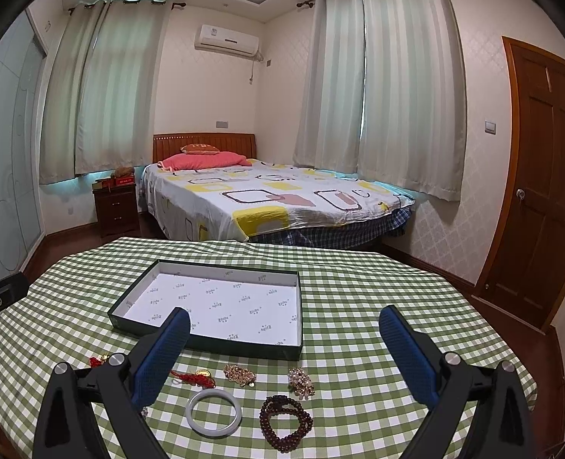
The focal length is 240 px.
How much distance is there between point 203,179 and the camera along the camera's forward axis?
142.7cm

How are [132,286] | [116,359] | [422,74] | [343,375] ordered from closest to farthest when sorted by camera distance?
[116,359] → [343,375] → [132,286] → [422,74]

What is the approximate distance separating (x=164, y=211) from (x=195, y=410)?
4.777 feet

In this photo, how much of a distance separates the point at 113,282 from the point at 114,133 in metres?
2.243

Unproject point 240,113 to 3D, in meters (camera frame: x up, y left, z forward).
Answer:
(1.553, 0.558, 2.820)

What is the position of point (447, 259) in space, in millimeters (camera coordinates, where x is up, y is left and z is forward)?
(-207, -1262, 1450)

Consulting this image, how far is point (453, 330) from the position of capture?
0.356 meters

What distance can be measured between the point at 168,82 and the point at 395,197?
2623 millimetres

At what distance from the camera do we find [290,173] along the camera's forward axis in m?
1.944

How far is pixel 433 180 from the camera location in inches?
55.44

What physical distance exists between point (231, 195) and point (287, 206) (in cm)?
27.2

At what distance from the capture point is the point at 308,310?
0.427m

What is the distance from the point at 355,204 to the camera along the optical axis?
1263 mm

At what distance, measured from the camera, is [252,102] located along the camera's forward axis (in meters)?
2.859

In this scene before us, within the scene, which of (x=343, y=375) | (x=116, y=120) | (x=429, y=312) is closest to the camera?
(x=343, y=375)

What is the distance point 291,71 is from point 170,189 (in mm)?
2067

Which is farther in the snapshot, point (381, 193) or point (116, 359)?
point (381, 193)

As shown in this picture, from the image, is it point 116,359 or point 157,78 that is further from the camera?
point 157,78

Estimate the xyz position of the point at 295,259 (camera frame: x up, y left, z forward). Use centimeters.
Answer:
(-8.6, -3.7, 66.3)

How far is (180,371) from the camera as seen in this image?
0.263m

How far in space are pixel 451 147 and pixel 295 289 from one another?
149.9cm

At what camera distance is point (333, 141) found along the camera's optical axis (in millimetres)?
1988

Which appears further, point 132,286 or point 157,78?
point 157,78
